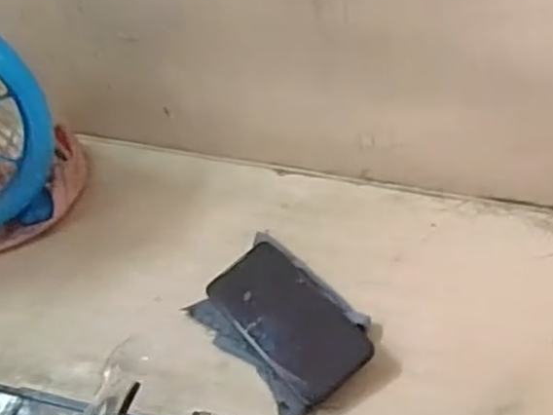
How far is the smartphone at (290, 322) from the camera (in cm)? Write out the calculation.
Edge pixels: (232, 264), (352, 377)
Physical size across the line of sight ≈ 14.6 cm
Size in pixels = √((352 - 232)² + (377 - 264)²) = 165 px
Focal length ≈ 640 px
Distance = focal length × physical size / size in pixels = 640 × 14.6 / 165 = 56.6 cm
